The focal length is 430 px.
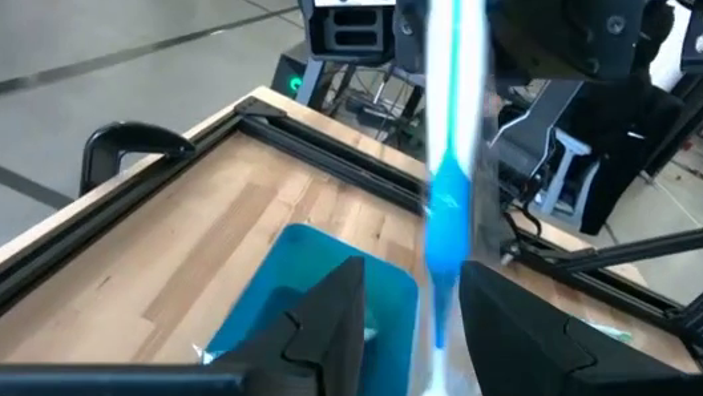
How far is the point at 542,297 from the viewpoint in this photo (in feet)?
1.860

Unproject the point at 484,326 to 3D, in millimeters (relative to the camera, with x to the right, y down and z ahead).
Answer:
(27, 26, 86)

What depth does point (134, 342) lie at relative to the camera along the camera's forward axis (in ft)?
1.015

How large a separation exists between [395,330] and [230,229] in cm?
19.5

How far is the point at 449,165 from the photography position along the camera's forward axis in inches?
4.22

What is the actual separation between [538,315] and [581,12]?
107mm

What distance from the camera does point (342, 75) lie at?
273.3 cm

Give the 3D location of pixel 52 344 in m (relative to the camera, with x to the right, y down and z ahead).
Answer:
(-0.196, 0.096, 0.287)

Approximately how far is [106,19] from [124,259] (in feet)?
10.733

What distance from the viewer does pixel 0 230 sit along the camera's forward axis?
4.519ft

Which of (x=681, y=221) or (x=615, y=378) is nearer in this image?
(x=615, y=378)

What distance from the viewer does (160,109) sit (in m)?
2.337

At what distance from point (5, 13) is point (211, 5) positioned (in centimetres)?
190.4

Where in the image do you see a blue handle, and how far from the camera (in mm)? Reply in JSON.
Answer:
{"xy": [451, 168], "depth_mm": 107}

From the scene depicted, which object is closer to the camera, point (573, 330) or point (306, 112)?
point (573, 330)

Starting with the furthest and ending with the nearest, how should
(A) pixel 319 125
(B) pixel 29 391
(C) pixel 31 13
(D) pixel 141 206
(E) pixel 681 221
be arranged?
1. (E) pixel 681 221
2. (C) pixel 31 13
3. (A) pixel 319 125
4. (D) pixel 141 206
5. (B) pixel 29 391

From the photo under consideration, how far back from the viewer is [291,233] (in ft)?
1.247

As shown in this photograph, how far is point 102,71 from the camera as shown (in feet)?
7.994
